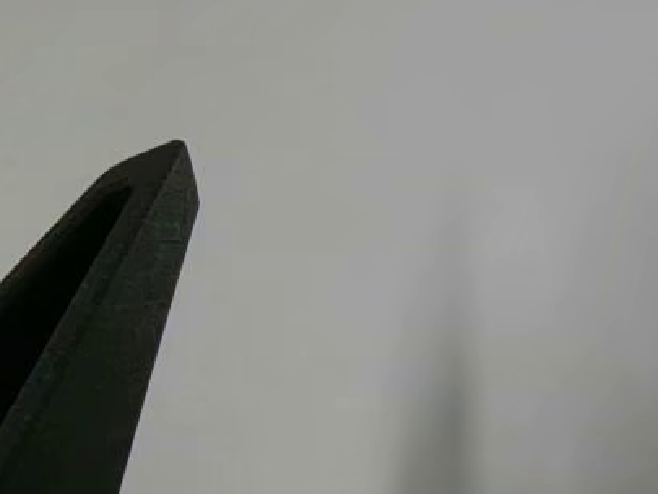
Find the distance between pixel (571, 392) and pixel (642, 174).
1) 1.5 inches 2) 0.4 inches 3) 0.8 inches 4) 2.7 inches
4) 2.7 inches
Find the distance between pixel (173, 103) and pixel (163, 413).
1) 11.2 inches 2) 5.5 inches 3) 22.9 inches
2) 5.5 inches
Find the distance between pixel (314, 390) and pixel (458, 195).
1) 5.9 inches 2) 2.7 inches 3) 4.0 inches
2) 2.7 inches
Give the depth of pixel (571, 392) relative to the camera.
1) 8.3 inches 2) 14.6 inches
1) 8.3 inches
